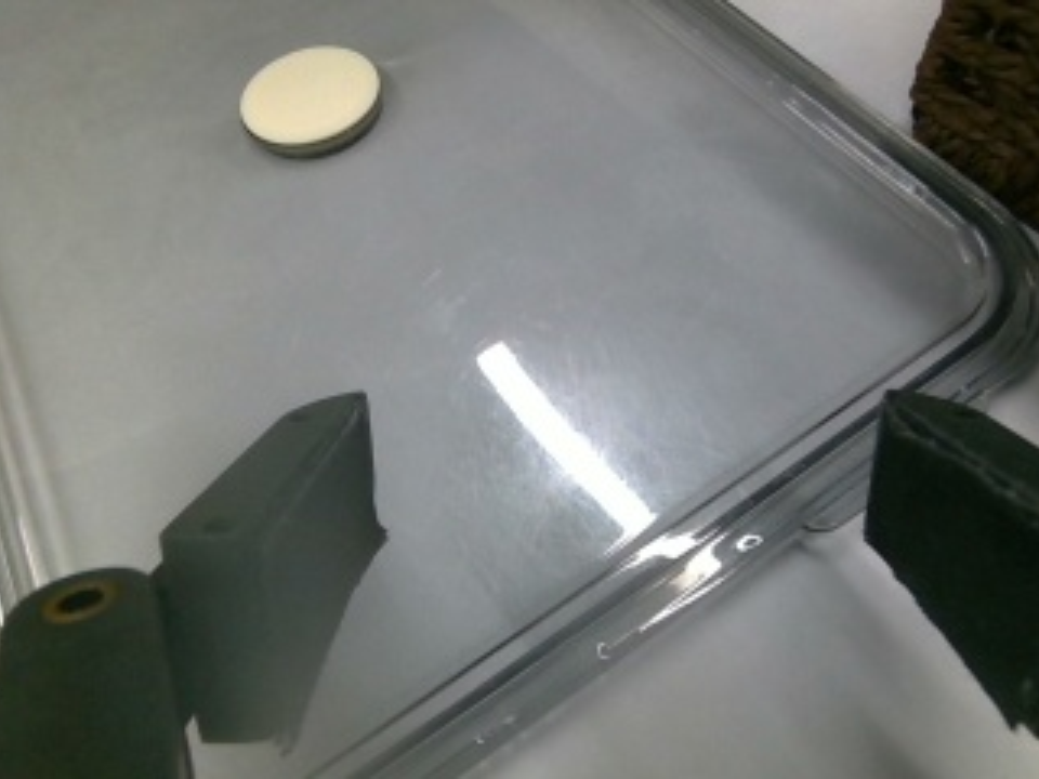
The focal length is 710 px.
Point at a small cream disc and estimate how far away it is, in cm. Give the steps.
Location: (310, 98)
Endpoints: (241, 102), (381, 102)
Size in the image = 381 - 241 = 140 px
Actual size ≈ 3.6 cm
Distance from the camera = focal length * actual size / size in the image = 710 * 3.6 / 140 = 18.3 cm
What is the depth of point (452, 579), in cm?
12.0
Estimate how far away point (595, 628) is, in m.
0.114
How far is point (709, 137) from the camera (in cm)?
16.3
